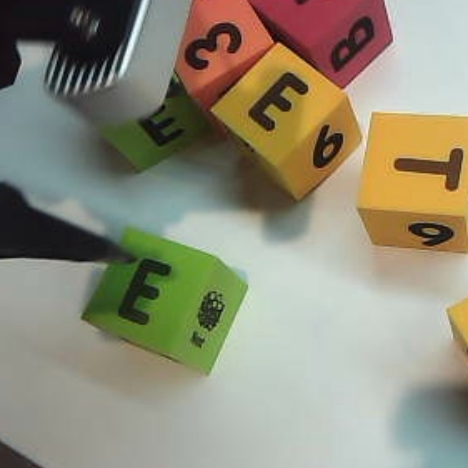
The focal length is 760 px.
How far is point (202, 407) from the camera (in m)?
0.383
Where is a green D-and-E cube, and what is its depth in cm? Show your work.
Location: (174, 300)
Edge pixels: (106, 269), (231, 325)
Span in the image = √((231 - 106)² + (325 - 269)²) = 137 px
True span ≈ 6.7 cm
Distance from the camera = focal length × true span / span in the image = 760 × 6.7 / 137 = 37.2 cm
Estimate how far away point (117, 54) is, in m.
0.188
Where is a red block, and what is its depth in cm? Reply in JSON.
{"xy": [322, 5], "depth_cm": 38.5}
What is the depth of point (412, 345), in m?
0.372
